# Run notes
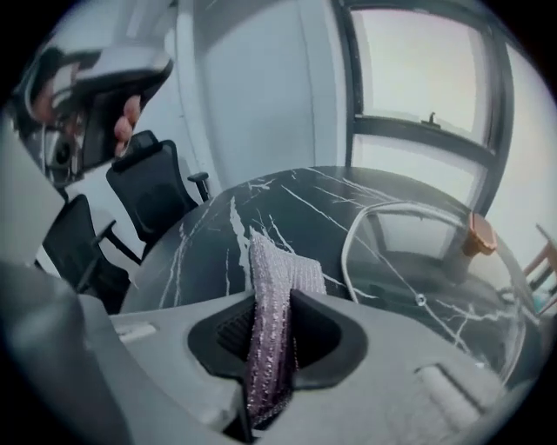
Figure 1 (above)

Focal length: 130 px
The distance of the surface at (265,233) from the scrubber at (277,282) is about 120 mm.
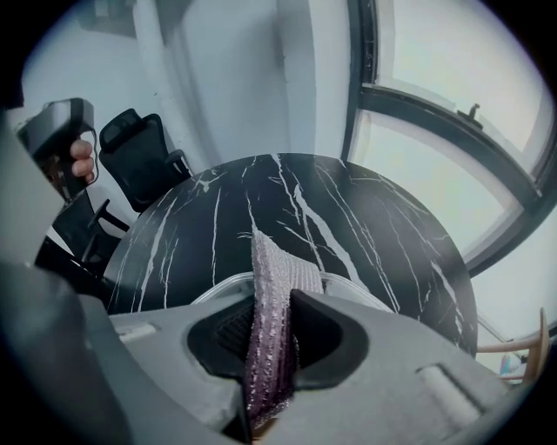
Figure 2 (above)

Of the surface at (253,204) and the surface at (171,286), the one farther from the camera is the surface at (253,204).
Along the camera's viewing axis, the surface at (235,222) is 221 mm out.
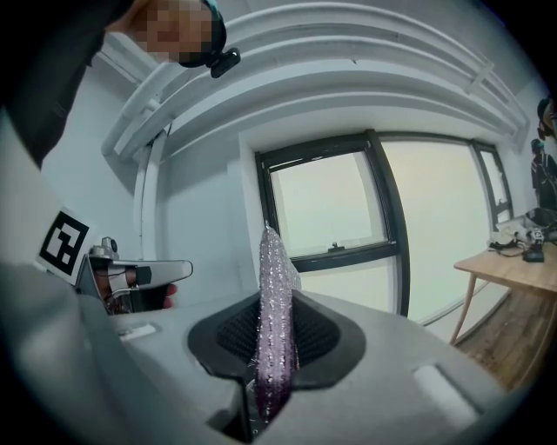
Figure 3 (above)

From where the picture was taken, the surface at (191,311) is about 58 mm away.
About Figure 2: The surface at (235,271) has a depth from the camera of 165 mm.
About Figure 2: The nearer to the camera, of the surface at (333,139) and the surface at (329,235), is the surface at (329,235).
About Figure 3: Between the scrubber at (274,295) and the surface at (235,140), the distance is 890 mm.
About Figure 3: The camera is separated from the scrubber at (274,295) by 88 mm.
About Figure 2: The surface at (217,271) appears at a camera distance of 167 mm.
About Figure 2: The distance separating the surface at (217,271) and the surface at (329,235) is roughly 170 mm.
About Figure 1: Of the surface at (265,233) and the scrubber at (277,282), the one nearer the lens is the scrubber at (277,282).
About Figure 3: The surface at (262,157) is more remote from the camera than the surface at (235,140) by 258 mm.
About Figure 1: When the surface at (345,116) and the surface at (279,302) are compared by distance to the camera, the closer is the surface at (279,302).
